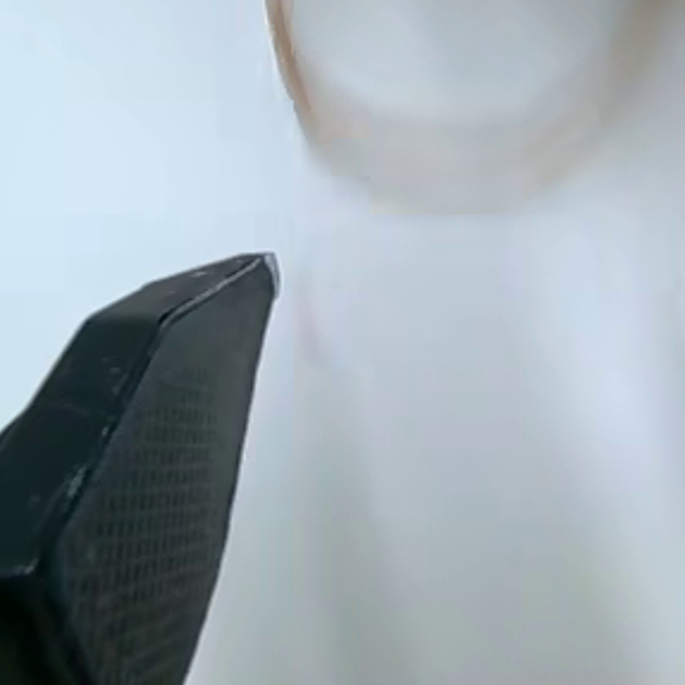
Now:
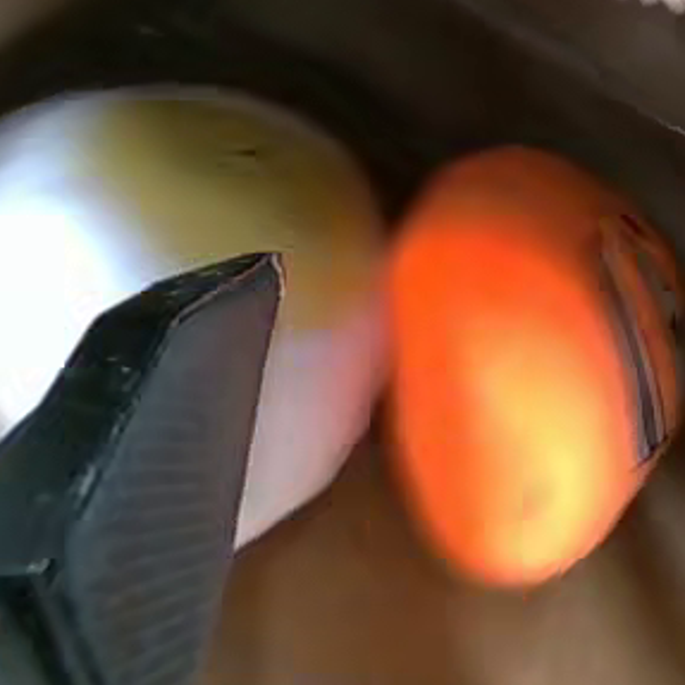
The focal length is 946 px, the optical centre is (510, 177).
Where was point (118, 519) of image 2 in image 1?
on the gripper
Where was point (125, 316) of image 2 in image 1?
on the gripper
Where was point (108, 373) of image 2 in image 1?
on the gripper
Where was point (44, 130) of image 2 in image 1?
out of view
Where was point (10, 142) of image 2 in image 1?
out of view
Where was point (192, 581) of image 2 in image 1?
on the gripper
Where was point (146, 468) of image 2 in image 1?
on the gripper
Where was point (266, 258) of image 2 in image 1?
on the gripper
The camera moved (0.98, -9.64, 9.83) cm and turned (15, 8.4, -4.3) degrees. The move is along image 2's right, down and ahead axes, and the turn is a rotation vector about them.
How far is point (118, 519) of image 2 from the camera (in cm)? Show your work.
Same point in image 1: it moves with the camera, so can't triangulate
Depth ≈ 6.2 cm
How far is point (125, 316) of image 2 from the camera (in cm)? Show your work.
Same point in image 1: it moves with the camera, so can't triangulate
Depth ≈ 7.6 cm
